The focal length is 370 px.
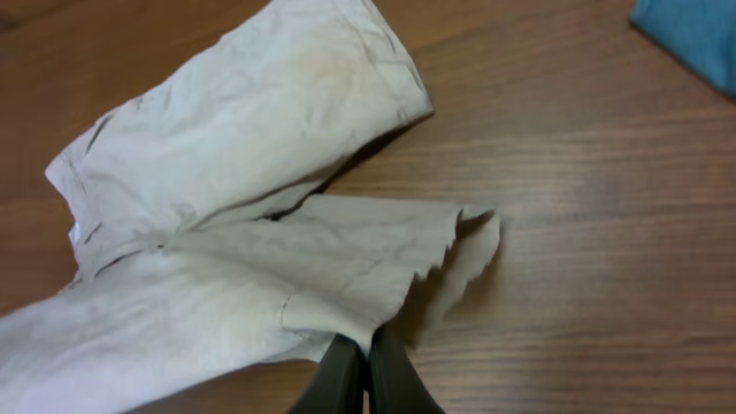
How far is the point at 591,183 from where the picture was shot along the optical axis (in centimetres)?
29.9

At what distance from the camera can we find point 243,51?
1.546 ft

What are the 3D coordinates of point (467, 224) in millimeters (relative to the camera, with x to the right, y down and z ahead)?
(89, 17, 323)

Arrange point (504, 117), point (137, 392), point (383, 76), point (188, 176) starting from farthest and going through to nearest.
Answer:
point (188, 176), point (383, 76), point (504, 117), point (137, 392)

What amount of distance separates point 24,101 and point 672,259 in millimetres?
963

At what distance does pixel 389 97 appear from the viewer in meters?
0.38

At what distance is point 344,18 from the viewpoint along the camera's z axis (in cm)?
42.6

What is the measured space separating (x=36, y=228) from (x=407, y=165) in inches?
23.97

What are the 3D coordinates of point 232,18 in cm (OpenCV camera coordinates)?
(-17.7, -25.1, 49.9)

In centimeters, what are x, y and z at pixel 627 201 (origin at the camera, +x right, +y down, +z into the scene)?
(20.4, -0.3, 28.7)

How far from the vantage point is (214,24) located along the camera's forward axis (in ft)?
1.68

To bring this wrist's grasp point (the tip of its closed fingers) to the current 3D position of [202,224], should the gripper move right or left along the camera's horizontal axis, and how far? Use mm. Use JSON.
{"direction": "left", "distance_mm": 184}

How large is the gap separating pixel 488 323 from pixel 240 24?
466 mm

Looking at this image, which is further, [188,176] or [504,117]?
[188,176]

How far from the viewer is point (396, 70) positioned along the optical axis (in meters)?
0.39

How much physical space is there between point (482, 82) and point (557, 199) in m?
0.13

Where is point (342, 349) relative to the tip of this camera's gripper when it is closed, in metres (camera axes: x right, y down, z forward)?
(-0.004, -0.006, -0.019)

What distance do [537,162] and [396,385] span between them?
0.30m

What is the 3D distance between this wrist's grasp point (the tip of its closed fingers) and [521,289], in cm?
24.9

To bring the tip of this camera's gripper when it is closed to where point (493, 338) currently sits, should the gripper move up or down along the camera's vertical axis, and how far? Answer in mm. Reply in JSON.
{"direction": "down", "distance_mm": 75}

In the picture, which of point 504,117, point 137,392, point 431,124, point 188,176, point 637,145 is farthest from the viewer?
point 188,176

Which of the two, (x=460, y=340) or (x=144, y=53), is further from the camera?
(x=144, y=53)

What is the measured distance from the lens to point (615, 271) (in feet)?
0.92

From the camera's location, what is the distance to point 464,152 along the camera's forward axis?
13.56 inches

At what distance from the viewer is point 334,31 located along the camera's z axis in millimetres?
428

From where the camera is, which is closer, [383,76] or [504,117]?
[504,117]

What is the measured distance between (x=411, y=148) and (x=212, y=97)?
0.27 m
